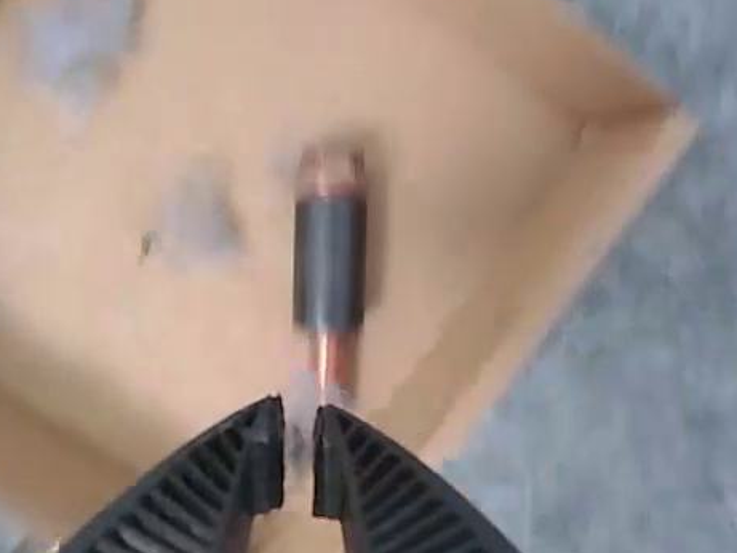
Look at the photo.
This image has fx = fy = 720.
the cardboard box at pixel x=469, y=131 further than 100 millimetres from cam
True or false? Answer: True
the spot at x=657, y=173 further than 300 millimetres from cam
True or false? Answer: False
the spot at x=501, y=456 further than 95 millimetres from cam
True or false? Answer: True
